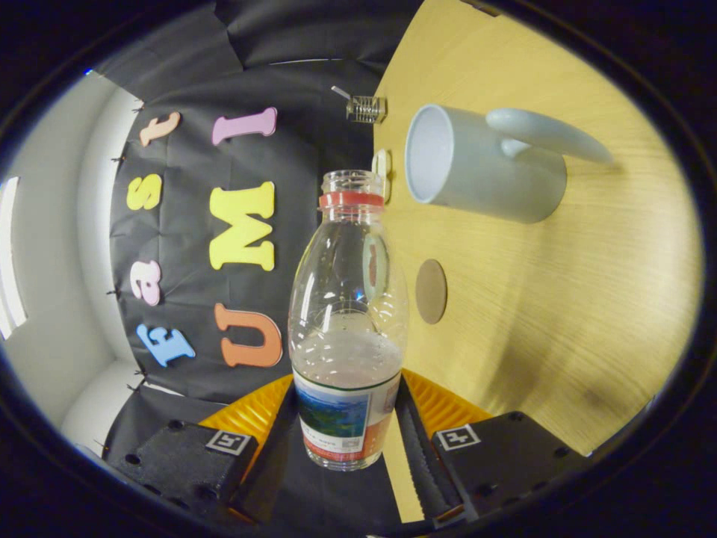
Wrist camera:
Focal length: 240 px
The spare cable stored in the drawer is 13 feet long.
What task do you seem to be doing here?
I seem to be picking up or moving a clear bottle, perhaps to pour from it or place it.
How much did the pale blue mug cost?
I can't tell from a photo.
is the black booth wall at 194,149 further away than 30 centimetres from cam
Yes
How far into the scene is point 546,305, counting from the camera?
13.9 centimetres
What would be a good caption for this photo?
A gripper holds a clear plastic bottle beside a wooden table with a pale blue mug on it.
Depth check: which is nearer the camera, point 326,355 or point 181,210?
Point 326,355
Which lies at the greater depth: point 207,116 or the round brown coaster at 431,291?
Point 207,116
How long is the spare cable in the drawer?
The spare cable in the drawer is 13 feet long.
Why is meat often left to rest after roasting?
Resting lets the juices settle back through the meat, so fewer run out when it is cut.
